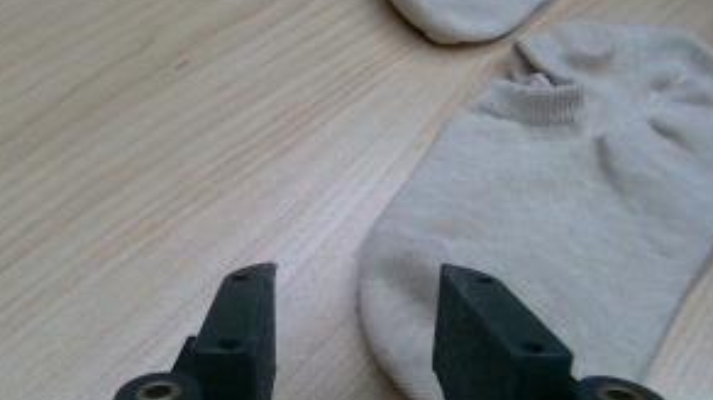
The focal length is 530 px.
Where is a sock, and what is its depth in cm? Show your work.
Location: (565, 193)
Edge pixels: (440, 137), (675, 308)
Apparent size = √((675 − 440)² + (308 − 137)²) = 291 px
Physical size ≈ 8.7 cm
Distance = focal length × physical size ÷ apparent size = 530 × 8.7 ÷ 291 = 15.8 cm
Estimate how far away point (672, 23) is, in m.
0.216
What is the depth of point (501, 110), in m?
0.184
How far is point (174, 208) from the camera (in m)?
0.168
